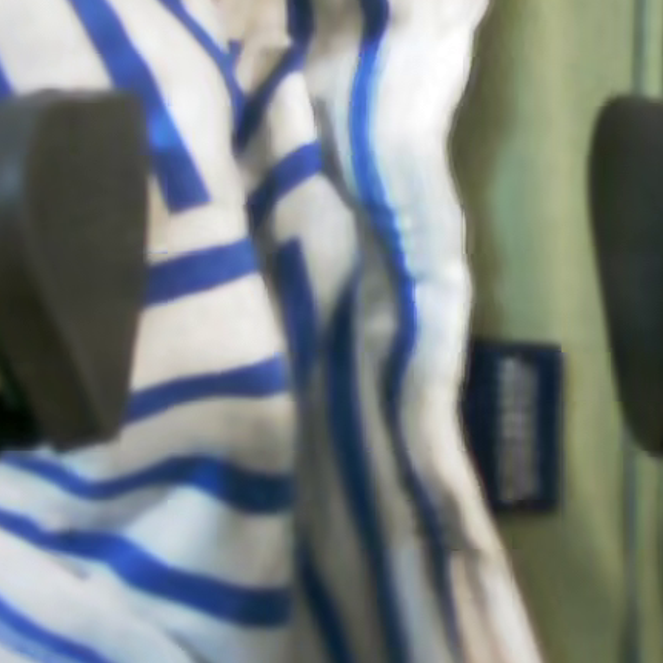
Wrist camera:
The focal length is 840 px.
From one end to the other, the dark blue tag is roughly 3.1cm.
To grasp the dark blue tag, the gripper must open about 1.8cm.
